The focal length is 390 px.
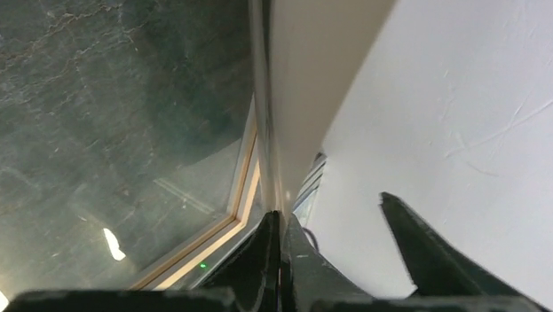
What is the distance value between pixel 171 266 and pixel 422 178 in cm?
42.8

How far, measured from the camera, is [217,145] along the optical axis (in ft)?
1.19

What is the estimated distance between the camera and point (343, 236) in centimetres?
78.3

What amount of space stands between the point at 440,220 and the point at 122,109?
55.6cm

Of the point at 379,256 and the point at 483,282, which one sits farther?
the point at 379,256

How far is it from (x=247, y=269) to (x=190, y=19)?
209 mm

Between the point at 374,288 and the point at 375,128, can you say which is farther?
the point at 374,288

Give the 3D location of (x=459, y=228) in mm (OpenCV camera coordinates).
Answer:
(302, 120, 623)

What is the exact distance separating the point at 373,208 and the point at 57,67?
1.987 ft

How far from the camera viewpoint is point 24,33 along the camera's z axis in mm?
173

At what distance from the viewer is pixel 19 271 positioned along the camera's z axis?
0.23 meters

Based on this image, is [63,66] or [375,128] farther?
[375,128]

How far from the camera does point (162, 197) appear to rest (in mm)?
323

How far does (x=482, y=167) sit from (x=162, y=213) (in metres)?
0.46

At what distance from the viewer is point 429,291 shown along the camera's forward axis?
210mm

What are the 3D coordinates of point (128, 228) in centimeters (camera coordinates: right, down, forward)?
(-11.6, 5.7, 30.1)

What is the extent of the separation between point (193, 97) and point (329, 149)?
433 mm

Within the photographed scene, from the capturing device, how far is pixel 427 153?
1.952 ft

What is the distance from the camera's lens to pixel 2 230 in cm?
20.7

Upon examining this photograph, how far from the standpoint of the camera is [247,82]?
354 millimetres

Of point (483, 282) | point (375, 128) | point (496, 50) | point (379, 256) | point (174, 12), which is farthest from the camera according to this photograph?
point (379, 256)

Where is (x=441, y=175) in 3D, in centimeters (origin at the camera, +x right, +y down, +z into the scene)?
(26.0, 3.0, 59.8)

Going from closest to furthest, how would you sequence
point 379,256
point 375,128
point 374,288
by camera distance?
point 375,128
point 379,256
point 374,288
